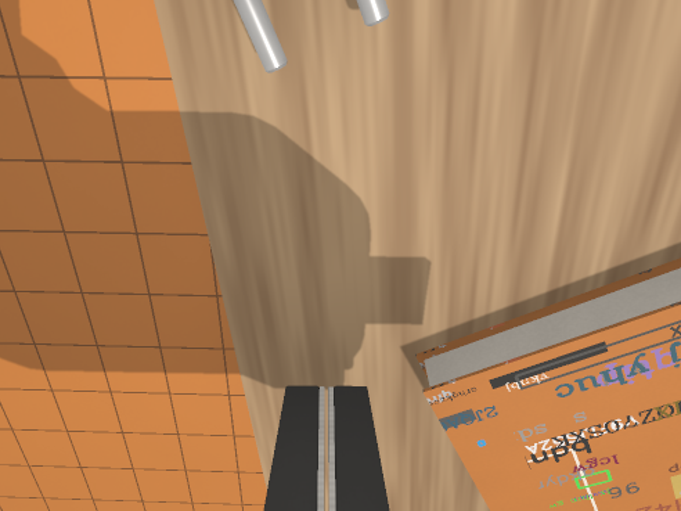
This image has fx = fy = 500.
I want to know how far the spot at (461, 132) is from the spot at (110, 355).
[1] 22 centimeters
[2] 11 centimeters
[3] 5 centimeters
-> 2
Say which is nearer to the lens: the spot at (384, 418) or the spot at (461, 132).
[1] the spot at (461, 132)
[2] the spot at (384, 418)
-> 1
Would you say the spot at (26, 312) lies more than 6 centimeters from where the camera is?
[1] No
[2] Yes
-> 2
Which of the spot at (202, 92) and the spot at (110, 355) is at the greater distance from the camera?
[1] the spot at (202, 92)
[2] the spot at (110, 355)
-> 2
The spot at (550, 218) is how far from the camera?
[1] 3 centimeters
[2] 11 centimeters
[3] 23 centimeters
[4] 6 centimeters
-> 2
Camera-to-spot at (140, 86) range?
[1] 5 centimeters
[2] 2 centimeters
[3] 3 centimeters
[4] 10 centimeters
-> 4
